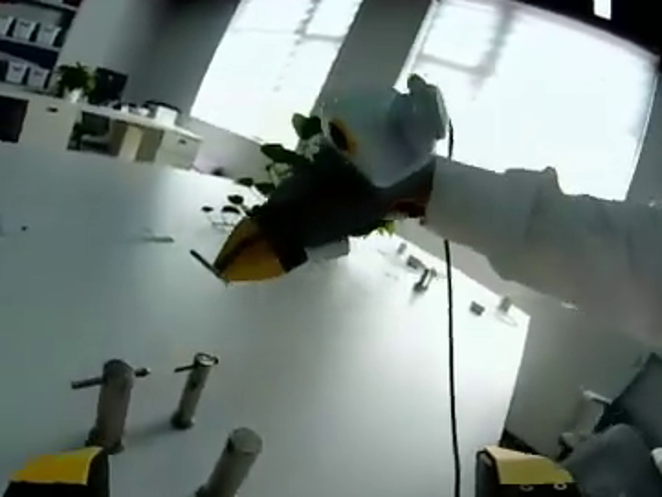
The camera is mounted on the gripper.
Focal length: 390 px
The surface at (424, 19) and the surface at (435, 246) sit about 1760 millimetres from each other.
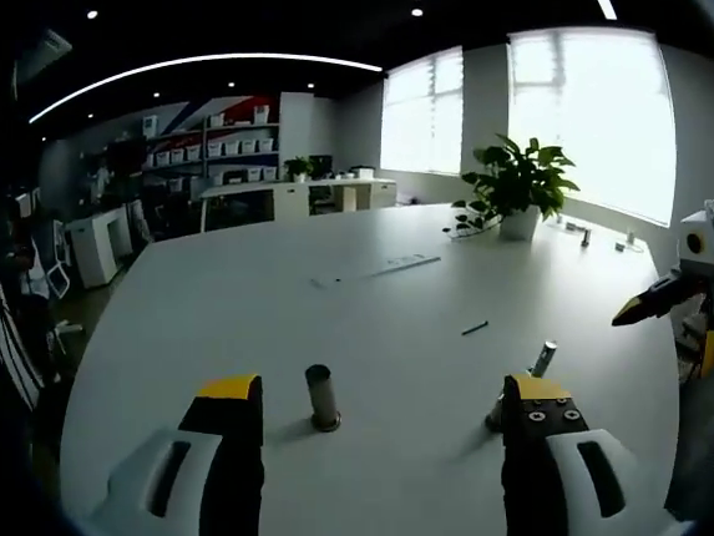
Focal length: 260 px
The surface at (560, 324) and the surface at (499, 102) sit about 2777 millimetres from each other.
